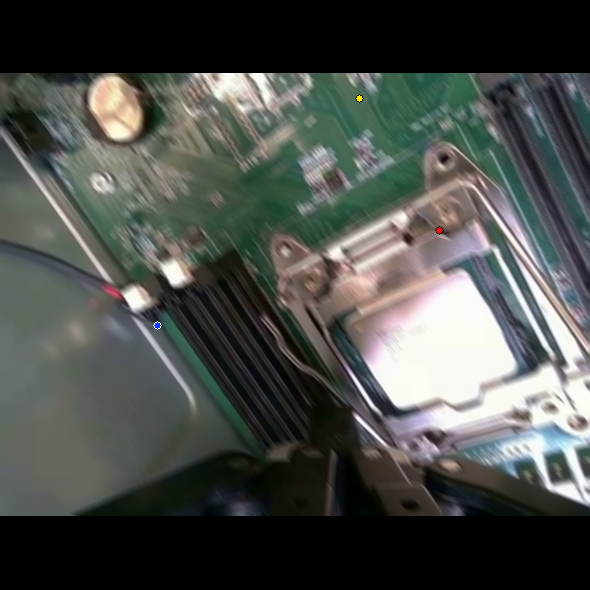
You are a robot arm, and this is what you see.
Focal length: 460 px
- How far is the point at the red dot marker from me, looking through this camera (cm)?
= 13.4
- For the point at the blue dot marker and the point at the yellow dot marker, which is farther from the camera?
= point at the blue dot marker
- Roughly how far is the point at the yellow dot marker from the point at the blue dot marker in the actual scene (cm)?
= 11.1
